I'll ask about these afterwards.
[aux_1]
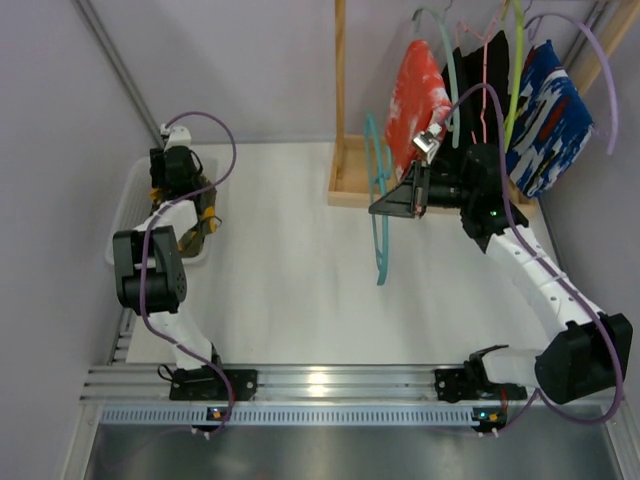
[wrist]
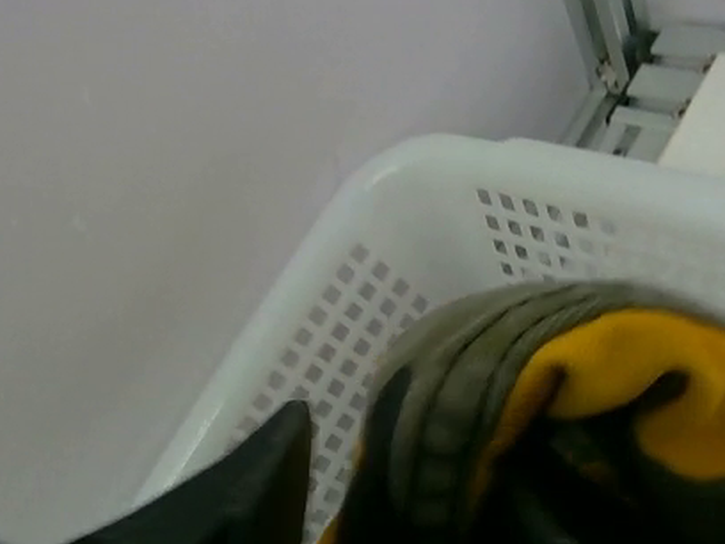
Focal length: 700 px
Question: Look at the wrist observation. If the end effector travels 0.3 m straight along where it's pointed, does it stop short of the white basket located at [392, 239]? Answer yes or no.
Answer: No.

